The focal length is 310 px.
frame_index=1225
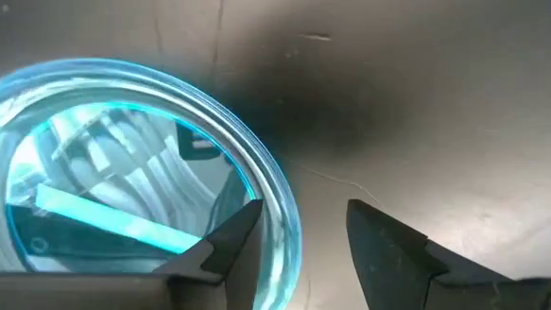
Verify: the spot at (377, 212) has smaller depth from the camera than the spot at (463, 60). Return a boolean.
true
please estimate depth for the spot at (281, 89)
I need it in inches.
around 5.1 in
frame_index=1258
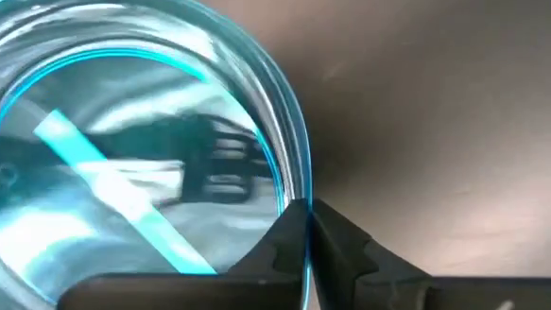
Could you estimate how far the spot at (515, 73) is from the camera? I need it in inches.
around 4.7 in
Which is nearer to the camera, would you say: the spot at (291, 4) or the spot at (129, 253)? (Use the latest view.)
the spot at (291, 4)
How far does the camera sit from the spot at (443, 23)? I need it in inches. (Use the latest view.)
around 4.5 in
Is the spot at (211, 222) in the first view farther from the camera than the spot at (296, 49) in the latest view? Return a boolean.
true
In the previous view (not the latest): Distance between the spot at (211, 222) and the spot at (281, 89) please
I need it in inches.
around 2.7 in
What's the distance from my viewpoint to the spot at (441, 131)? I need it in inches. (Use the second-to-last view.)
around 5.4 in
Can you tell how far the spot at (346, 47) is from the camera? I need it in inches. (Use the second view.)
around 4.5 in
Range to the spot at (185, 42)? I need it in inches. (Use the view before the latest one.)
around 4.8 in
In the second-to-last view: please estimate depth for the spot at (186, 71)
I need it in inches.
around 5.0 in
